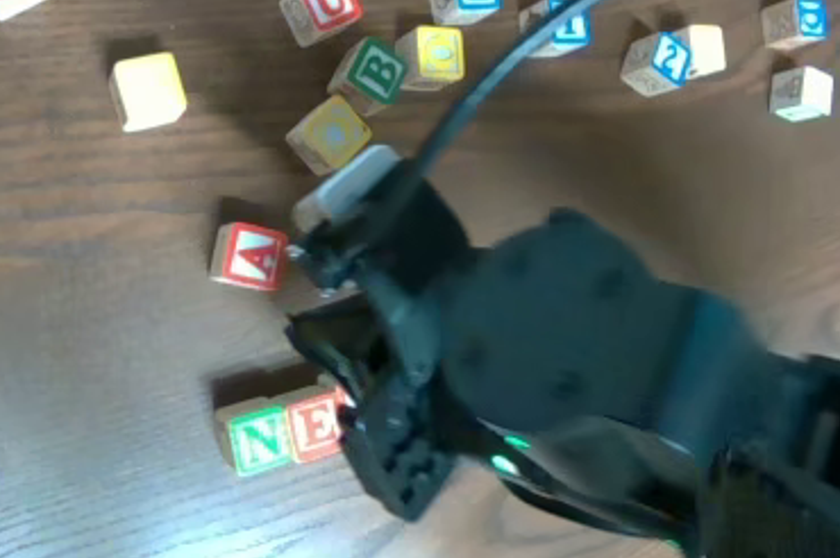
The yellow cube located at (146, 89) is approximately 3.2 centimetres in width.
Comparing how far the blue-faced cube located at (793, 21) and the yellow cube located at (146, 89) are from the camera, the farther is the blue-faced cube.
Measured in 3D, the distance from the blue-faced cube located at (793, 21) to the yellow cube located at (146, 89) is 48.4 centimetres.
